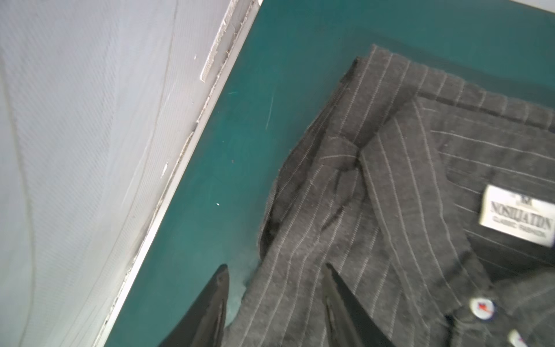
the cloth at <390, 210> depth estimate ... 13.5cm.
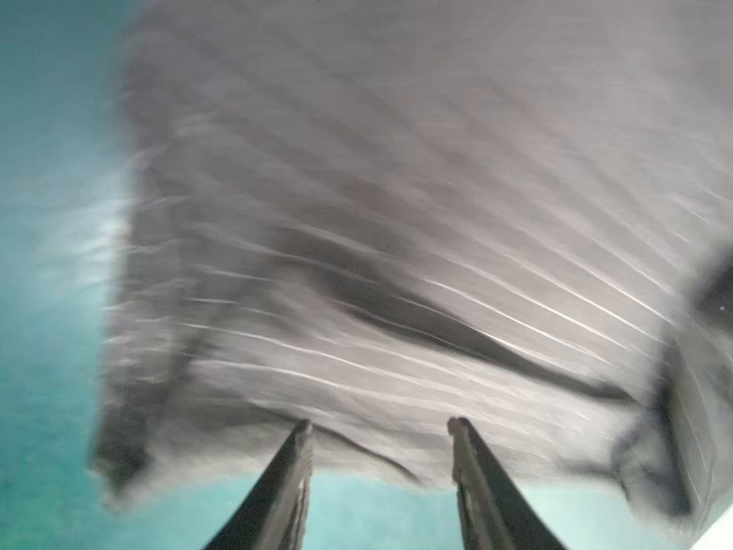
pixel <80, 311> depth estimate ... 9.7cm.
